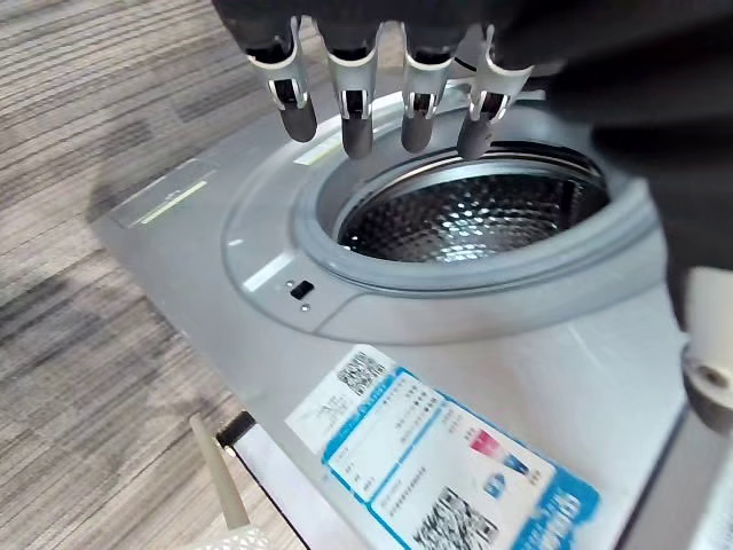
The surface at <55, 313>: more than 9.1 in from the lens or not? Yep
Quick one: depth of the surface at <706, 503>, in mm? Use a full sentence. Looking through the camera, the surface at <706, 503> is about 107 mm away.
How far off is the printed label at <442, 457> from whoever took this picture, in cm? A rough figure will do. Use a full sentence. The z-distance from the camera to the printed label at <442, 457> is 14 cm.
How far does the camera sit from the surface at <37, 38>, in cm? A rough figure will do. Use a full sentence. Looking through the camera, the surface at <37, 38> is about 41 cm away.
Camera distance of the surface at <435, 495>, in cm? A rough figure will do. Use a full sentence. From the lens, the surface at <435, 495> is about 13 cm away.
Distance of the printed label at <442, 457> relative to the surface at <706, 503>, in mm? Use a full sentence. The surface at <706, 503> and the printed label at <442, 457> sit about 83 mm from each other.
